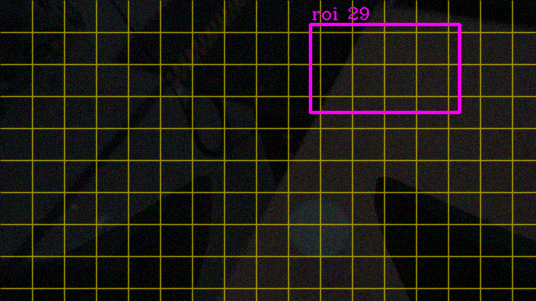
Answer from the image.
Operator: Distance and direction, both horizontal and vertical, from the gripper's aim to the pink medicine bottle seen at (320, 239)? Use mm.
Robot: right by 15 mm, then down by 34 mm
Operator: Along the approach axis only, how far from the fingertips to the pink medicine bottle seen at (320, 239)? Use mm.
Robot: about 24 mm
